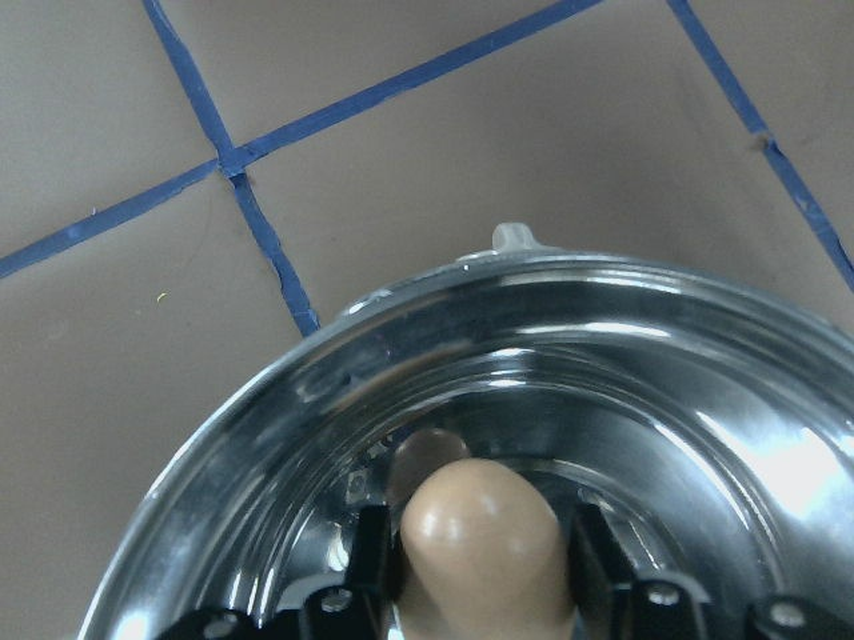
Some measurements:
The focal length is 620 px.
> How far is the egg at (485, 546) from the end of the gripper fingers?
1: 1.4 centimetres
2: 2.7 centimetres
2: 2.7 centimetres
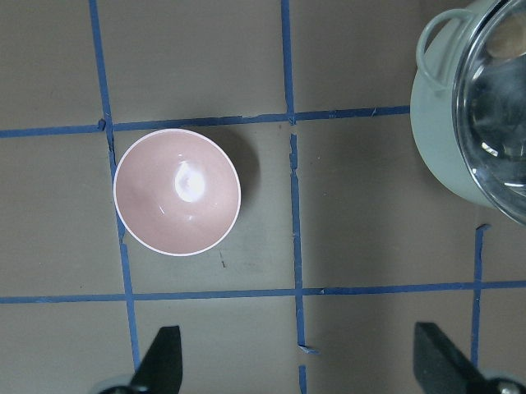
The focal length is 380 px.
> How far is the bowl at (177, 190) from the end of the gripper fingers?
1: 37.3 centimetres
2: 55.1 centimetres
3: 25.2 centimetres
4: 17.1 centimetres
1: 37.3 centimetres
